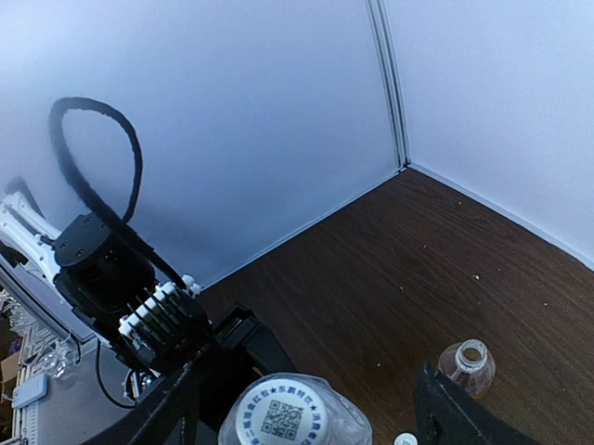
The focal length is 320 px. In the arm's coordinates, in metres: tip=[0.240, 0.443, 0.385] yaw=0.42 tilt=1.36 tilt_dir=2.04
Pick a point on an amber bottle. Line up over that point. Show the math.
Amber bottle: pixel (464, 366)
Where the gripper would land: (328, 417)
Offset right in the image ≈ 0.101 m
Offset up in the image ≈ 0.075 m
Image right, in the arm's axes = (cos(yaw), sin(yaw)) = (cos(0.42), sin(0.42)) = (0.913, 0.408)
Image up, in the arm's axes = (-sin(yaw), cos(yaw)) = (-0.408, 0.913)
Move = offset right × image right + offset up × image up = 0.101 × (0.913, 0.408) + 0.075 × (-0.408, 0.913) = (0.062, 0.110) m
Target = tip + move = (0.240, 0.443) + (0.062, 0.110) = (0.302, 0.553) m
Distance to move = √(0.062² + 0.110²) = 0.126 m
Lined up already (within 0.02 m)? 0.126 ≥ 0.02, so no
